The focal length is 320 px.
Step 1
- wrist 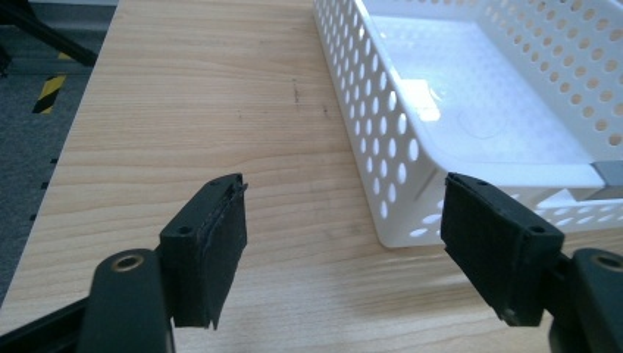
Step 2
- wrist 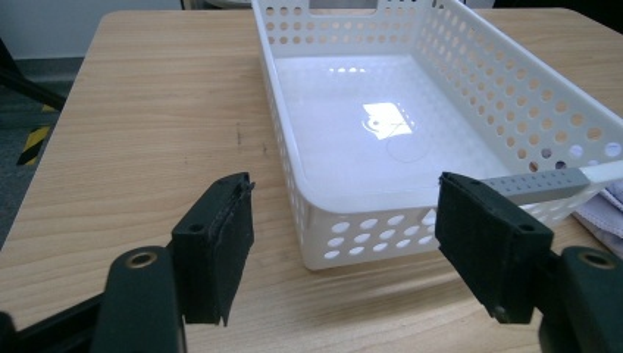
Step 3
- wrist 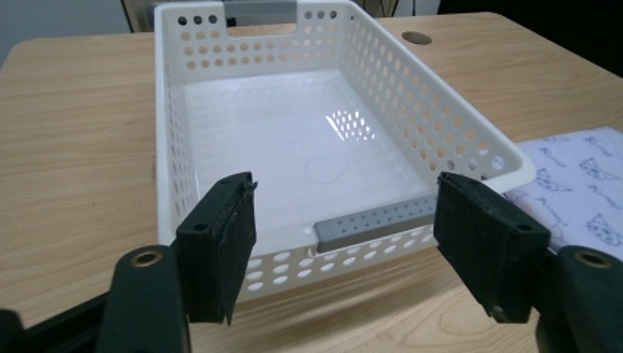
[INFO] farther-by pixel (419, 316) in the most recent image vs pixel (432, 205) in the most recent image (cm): 4.4
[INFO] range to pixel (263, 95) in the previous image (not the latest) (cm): 32.6
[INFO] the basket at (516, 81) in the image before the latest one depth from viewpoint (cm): 26.1
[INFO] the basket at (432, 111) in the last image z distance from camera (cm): 26.0
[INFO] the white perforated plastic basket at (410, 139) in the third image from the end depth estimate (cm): 12.9
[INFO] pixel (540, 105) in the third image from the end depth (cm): 28.2
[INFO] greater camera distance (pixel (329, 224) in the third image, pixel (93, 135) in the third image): pixel (93, 135) in the third image
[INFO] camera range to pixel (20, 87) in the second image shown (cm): 91.6
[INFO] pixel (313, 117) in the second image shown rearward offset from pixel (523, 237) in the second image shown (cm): 23.8
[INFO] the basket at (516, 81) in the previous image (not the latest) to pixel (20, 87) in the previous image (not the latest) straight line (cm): 122.0
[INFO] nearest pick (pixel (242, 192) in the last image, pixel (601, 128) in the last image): pixel (242, 192) in the last image
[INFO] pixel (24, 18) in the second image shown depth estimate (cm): 108.4
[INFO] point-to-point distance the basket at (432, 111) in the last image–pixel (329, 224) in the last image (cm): 16.3
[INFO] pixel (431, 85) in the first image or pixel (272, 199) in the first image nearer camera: pixel (272, 199) in the first image
